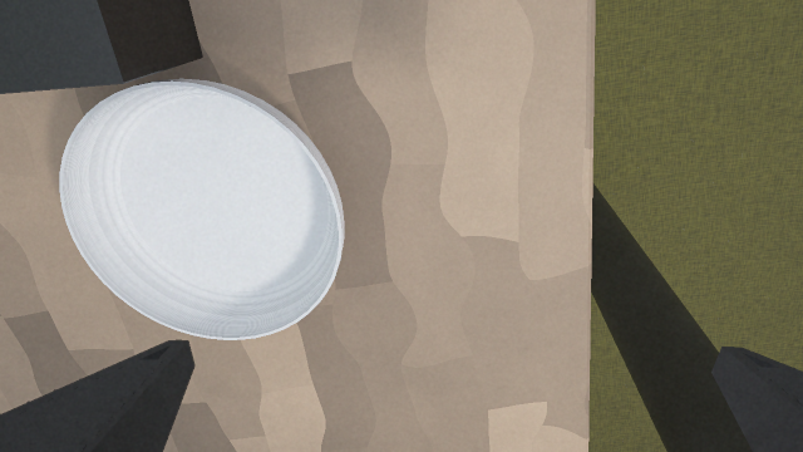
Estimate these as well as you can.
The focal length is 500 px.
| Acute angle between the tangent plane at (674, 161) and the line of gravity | 90° |
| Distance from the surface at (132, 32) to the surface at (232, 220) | 4 inches |
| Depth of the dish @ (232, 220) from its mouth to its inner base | 1 inch |
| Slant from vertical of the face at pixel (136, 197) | 90° |
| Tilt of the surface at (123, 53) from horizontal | 90° |
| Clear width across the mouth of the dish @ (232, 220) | 4 inches |
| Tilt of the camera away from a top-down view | 27° |
